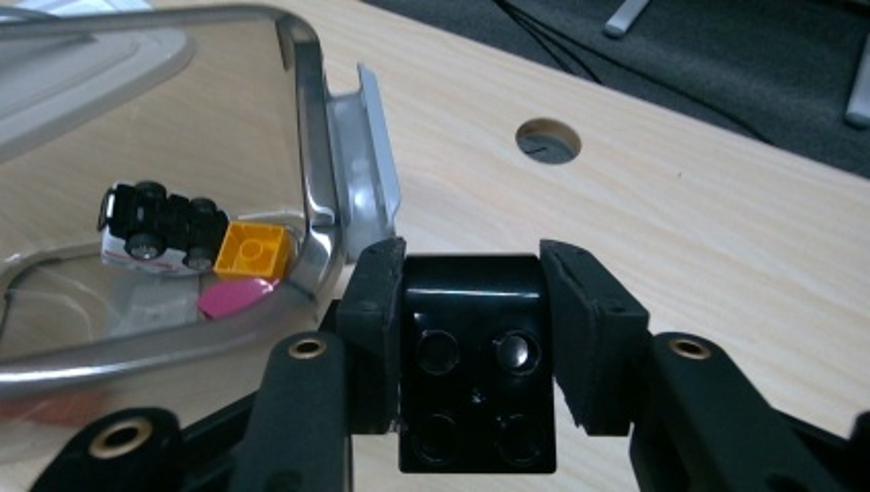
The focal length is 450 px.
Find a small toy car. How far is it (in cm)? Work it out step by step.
Position in the image: (159, 224)
Opposite edges: (149, 272), (170, 193)
Span in the image = sqrt((170 - 149)^2 + (272 - 193)^2) = 82 px
Physical span ≈ 4.6 cm
Distance = focal length * physical span / span in the image = 450 * 4.6 / 82 = 25.2 cm
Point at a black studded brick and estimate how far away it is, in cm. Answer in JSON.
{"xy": [472, 359], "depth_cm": 8.7}
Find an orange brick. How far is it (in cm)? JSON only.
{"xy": [251, 249], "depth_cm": 25.4}
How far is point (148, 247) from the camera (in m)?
0.227
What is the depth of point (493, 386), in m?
0.087
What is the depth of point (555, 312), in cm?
8.6
